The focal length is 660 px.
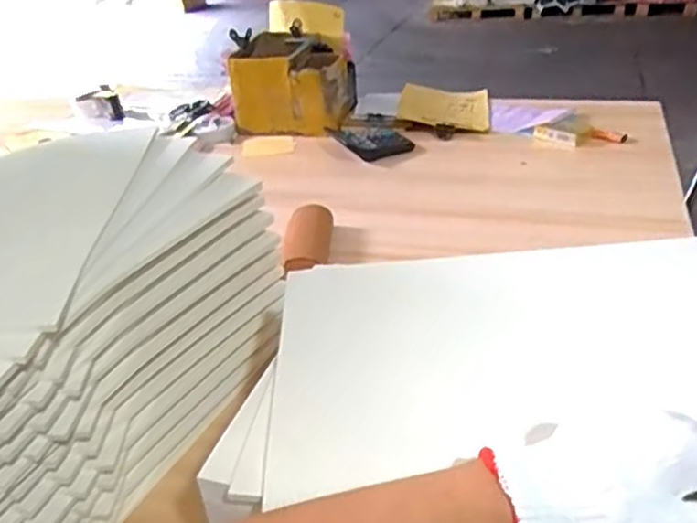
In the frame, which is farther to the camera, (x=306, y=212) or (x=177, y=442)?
(x=306, y=212)

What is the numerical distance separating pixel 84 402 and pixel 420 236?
1.937 feet

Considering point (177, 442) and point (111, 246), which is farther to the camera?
point (177, 442)

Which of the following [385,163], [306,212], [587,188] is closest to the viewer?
[306,212]

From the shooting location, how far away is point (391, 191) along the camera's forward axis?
110.7 centimetres

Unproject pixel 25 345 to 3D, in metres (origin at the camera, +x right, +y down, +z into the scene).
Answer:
(-0.200, 0.052, 0.411)

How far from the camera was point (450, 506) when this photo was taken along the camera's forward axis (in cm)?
32.0

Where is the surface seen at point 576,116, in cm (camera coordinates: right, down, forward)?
(44.9, -28.5, 130.3)

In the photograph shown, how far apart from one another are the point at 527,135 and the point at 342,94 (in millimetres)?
395

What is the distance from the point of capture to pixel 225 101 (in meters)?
1.495

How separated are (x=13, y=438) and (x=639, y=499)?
37.8cm

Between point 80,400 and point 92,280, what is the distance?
0.088 m

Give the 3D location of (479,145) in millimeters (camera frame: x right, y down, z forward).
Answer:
(245, -216, 1238)

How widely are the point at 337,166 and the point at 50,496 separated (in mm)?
807

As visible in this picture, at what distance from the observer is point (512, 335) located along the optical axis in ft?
1.758

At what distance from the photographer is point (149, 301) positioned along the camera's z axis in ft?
1.800

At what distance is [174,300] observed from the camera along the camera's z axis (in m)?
0.580

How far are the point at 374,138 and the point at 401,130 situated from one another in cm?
7.2

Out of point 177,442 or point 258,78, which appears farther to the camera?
point 258,78

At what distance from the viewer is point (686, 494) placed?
0.317m

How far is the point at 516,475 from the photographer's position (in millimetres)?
335

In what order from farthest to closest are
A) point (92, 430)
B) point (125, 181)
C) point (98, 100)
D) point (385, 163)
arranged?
point (98, 100) → point (385, 163) → point (125, 181) → point (92, 430)

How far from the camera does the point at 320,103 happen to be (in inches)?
52.15
